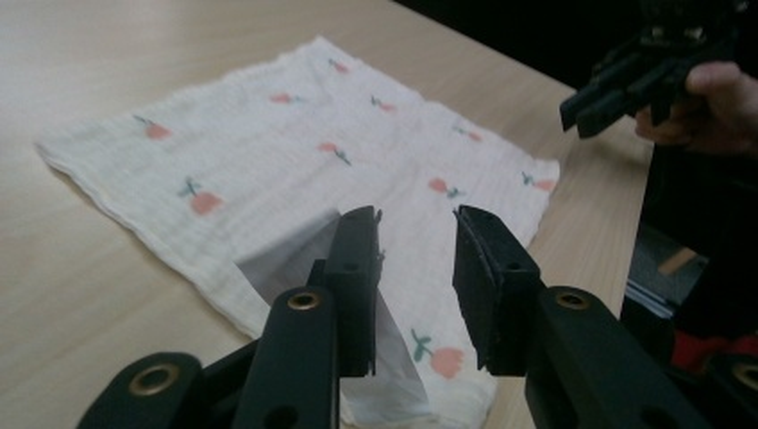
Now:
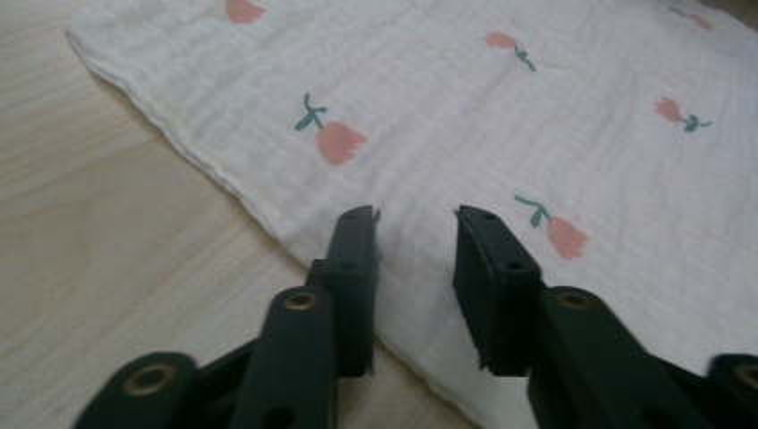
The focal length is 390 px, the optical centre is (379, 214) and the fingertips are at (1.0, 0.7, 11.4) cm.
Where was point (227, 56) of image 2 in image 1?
[141, 157]
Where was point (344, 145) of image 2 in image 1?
[207, 204]
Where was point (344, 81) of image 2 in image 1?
[217, 171]
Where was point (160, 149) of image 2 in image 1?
[87, 207]
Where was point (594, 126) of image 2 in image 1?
[379, 194]
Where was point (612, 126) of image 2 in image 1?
[393, 194]
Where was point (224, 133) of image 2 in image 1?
[131, 197]
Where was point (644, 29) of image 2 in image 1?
[432, 140]
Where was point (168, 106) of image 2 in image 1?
[98, 183]
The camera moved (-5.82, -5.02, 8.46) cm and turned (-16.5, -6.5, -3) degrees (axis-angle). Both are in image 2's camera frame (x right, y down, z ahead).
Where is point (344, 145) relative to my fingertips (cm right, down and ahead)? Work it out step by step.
Same point in image 1: (207, 204)
Lens distortion: small
Without the rotation = (207, 204) rotated by (16.5, 6.5, 3) degrees = (254, 82)
Shift in x = 254 − 344 = -90 px
Pixels from centre = 254 − 379 = -125 px
Depth = (focal length × move right − pixels from centre × move ahead) ÷ shift = (390 × (-5.82) − (-125) × 8.46) ÷ (-90) = (-2269.8 − (-1057.5)) ÷ (-90) = -1212.3 ÷ (-90) = 13.5 cm
Right of the camera = (x − centre x) × depth ÷ focal length = (344 − 379) × 13.5 ÷ 390 = -1.2 cm
Down from the camera = (y − centre y) × depth ÷ focal length = (145 − 214) × 13.5 ÷ 390 = -2.4 cm
From the fingertips = (right, down, depth) − fingertips = (-1.2, -2.4, 13.5) − (1.0, 0.7, 11.4) = (-2.2, -3.1, 2.1) cm
Between the fingers? no
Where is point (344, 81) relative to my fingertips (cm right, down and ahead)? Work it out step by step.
Same point in image 1: (217, 171)
Lens distortion: small
Without the rotation = (217, 171) rotated by (16.5, 6.5, 3) degrees = (262, 47)
Shift in x = 262 − 344 = -82 px
Pixels from centre = 262 − 379 = -117 px
Depth = (focal length × move right − pixels from centre × move ahead) ÷ shift = (390 × (-5.82) − (-117) × 8.46) ÷ (-82) = (-2269.8 − (-989.82)) ÷ (-82) = -1279.98 ÷ (-82) = 15.6 cm
Right of the camera = (x − centre x) × depth ÷ focal length = (344 − 379) × 15.6 ÷ 390 = -1.4 cm
Down from the camera = (y − centre y) × depth ÷ focal length = (81 − 214) × 15.6 ÷ 390 = -5.3 cm
From the fingertips = (right, down, depth) − fingertips = (-1.4, -5.3, 15.6) − (1.0, 0.7, 11.4) = (-2.4, -6.0, 4.2) cm
Between the fingers? no
